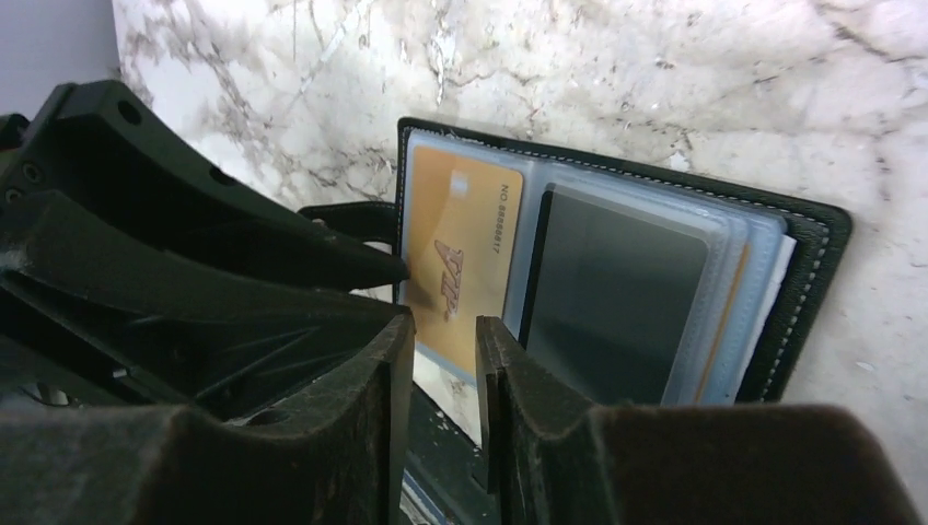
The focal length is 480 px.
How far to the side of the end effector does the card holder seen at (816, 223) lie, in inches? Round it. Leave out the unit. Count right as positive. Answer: +3
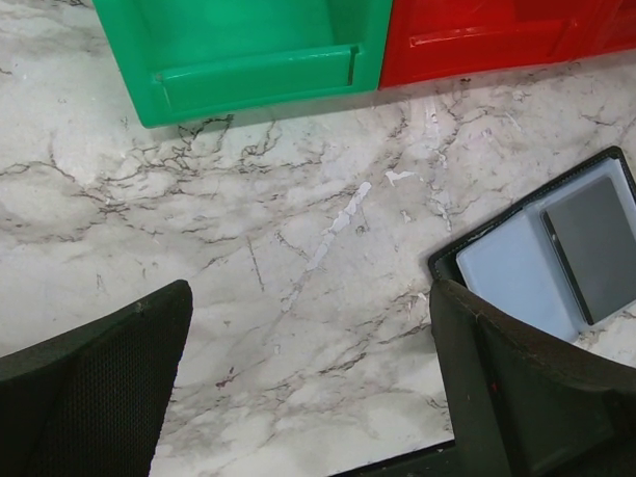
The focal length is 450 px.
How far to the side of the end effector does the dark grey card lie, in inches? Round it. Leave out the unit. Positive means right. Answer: +7
